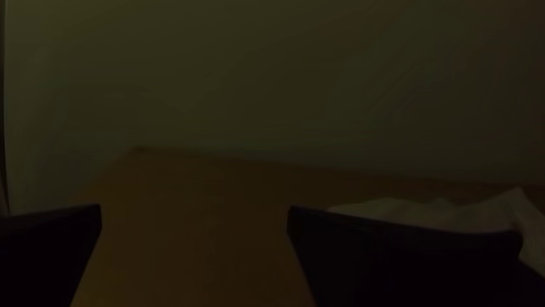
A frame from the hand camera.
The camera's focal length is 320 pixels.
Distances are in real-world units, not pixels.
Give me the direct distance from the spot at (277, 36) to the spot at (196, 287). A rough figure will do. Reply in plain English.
Just about 438 mm.
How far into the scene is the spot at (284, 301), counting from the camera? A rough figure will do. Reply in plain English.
It's about 265 mm away.
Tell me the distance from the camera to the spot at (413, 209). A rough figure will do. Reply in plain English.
Depth: 455 mm.
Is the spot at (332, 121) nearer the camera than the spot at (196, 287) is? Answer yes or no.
No.
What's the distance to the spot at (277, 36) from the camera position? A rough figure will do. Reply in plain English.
I'd estimate 541 mm.
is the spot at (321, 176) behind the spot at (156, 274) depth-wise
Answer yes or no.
Yes.
